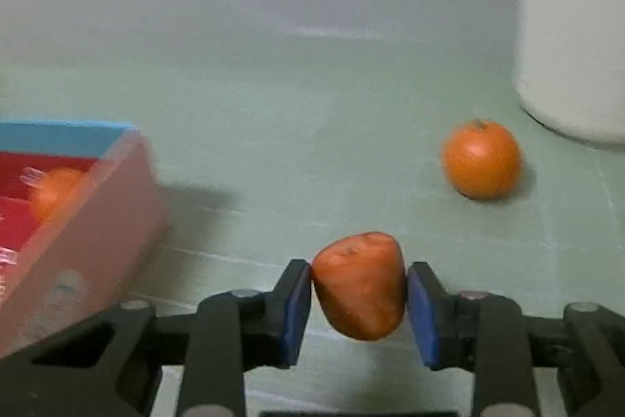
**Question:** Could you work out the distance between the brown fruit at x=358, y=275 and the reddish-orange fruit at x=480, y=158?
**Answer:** 14.0 cm

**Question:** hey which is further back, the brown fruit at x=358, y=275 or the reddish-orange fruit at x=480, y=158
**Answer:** The reddish-orange fruit

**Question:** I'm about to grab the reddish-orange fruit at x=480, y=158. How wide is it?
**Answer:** 4.1 cm

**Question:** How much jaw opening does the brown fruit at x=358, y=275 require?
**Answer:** 2.3 cm

